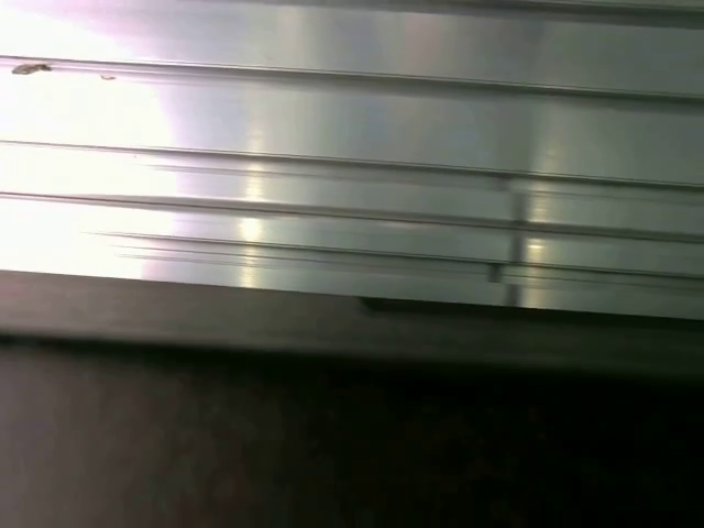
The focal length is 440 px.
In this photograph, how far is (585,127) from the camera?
0.202 metres

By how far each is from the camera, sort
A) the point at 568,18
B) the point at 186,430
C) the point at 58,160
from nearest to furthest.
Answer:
the point at 568,18, the point at 58,160, the point at 186,430

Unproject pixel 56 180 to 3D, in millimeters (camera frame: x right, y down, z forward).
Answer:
(-148, -45, 218)

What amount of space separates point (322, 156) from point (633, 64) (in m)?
0.147

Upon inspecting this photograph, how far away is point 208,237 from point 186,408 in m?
0.100

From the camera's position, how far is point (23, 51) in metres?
0.208

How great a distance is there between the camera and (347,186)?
0.701ft

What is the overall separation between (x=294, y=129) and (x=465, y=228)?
0.096 meters

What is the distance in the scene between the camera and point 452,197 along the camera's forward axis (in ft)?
0.696

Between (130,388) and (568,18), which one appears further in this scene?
(130,388)

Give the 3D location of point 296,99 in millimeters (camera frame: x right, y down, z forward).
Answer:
(-26, -81, 206)

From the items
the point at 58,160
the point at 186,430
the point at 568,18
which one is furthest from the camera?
the point at 186,430

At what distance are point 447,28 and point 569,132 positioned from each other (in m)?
0.075

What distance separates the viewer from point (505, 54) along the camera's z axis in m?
0.197

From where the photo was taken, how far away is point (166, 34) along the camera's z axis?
20.3 cm

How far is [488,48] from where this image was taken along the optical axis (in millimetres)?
197

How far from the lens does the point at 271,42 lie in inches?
7.91

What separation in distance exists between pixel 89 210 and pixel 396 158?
0.521ft

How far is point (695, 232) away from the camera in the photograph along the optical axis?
20.7 centimetres

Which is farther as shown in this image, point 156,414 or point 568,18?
point 156,414

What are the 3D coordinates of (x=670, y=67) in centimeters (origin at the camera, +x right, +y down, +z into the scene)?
(14.4, -9.1, 19.4)

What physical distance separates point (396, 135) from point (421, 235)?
50 millimetres

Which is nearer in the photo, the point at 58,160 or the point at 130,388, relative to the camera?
the point at 58,160
